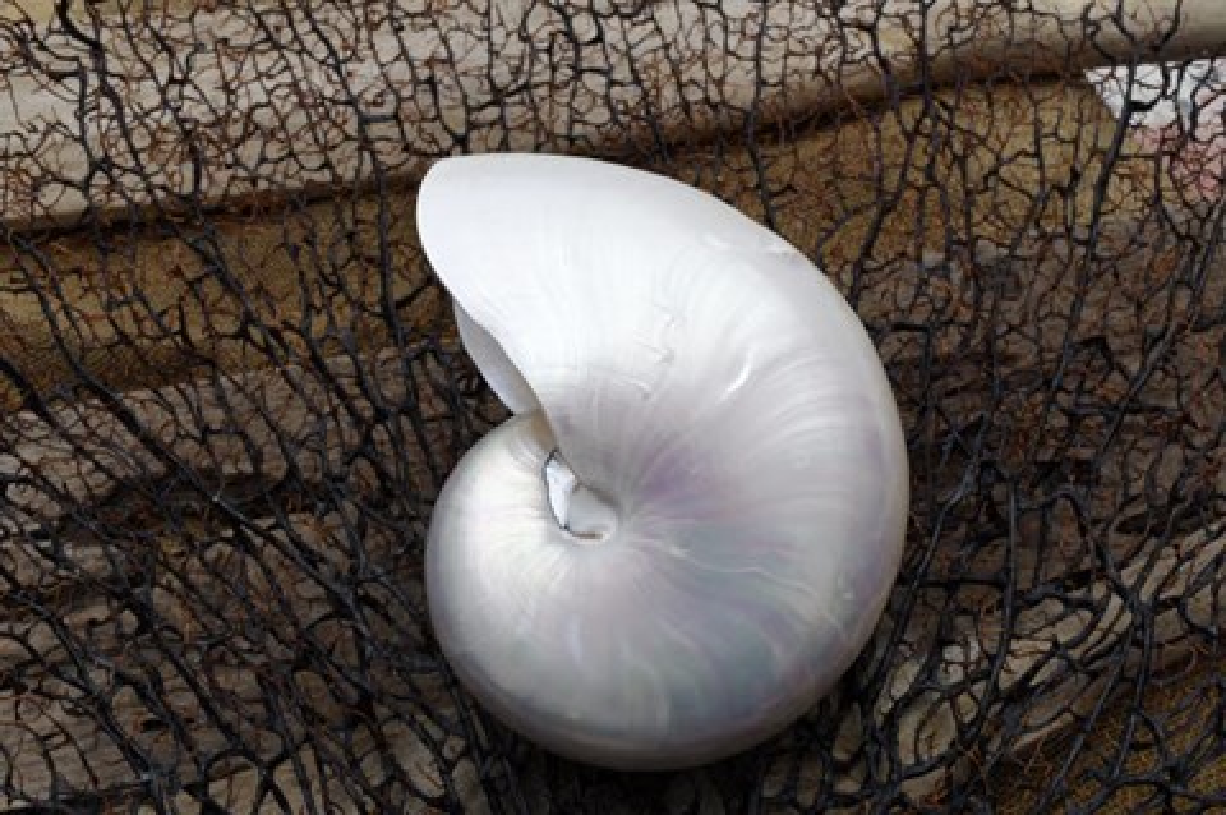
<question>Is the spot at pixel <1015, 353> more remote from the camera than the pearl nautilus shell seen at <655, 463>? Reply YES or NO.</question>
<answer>YES</answer>
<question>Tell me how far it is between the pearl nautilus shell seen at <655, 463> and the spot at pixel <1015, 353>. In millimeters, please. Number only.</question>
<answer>155</answer>
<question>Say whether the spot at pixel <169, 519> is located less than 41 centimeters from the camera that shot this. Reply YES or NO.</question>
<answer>NO</answer>
